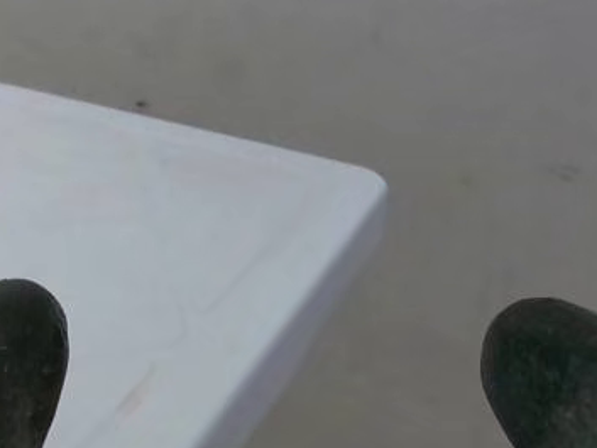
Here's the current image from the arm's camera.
[request] What is the distance between the camera and the spot at pixel (x=471, y=158), in centimeters?
[reply] 61.2 cm.
[request] From the spot at pixel (x=26, y=404), how far is the spot at pixel (x=154, y=273), in centimeters?
[reply] 20.9 cm.
[request] I need to know: is the spot at pixel (x=246, y=366) over 10 cm from the camera?
[reply] Yep.
[request] I'd like the distance from the camera to the spot at pixel (x=154, y=273). In centimeters, please.
[reply] 28.8 cm.
[request] Quick one: depth of the spot at pixel (x=215, y=200), in centimeters?
[reply] 35.2 cm.
[request] I want the one farther from the camera, the spot at pixel (x=506, y=38) or the spot at pixel (x=26, y=404).
[reply] The spot at pixel (x=506, y=38).
